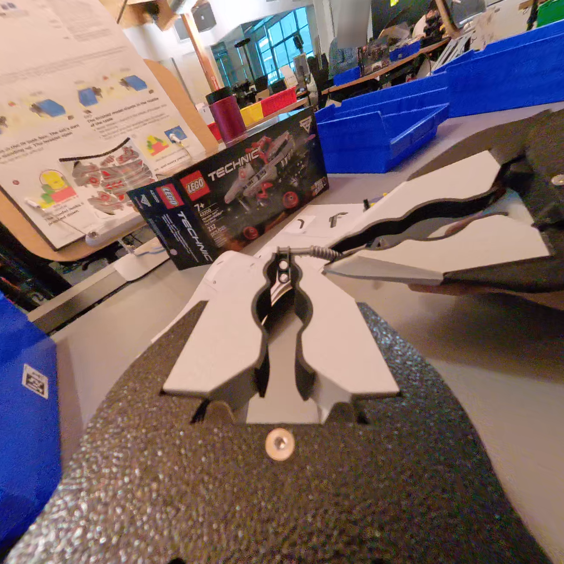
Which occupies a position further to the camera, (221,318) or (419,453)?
(221,318)

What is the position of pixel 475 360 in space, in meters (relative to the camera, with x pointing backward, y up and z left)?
(-0.161, -0.054, -0.132)

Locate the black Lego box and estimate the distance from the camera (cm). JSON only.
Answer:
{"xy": [244, 195], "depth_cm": 36.7}

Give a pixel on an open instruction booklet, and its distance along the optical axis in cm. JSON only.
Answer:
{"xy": [317, 218], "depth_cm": 38.9}

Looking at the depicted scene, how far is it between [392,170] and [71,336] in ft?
1.986

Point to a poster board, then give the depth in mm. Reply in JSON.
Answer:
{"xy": [76, 122], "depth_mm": 360}

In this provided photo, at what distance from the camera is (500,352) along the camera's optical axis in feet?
0.527

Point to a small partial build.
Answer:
[370, 201]

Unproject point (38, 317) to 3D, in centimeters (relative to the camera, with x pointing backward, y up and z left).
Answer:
(-45.4, -6.7, 46.7)

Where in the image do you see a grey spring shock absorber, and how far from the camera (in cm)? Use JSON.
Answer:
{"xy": [320, 252], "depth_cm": 14.5}

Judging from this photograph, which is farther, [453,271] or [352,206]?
[352,206]

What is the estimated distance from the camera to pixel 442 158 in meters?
0.135

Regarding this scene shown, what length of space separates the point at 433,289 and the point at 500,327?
6.9 centimetres

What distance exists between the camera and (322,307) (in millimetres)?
94

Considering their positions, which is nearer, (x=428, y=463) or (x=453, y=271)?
(x=428, y=463)

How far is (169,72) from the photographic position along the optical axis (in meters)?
0.423

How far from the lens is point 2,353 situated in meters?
0.230

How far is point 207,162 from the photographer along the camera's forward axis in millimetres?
320

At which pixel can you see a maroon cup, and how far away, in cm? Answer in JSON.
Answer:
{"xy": [227, 122], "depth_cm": 51.5}

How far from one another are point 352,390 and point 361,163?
1.626ft

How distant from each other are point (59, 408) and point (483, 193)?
0.409 meters

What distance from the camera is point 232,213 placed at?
36.4 centimetres

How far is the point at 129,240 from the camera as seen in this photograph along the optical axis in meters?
1.583
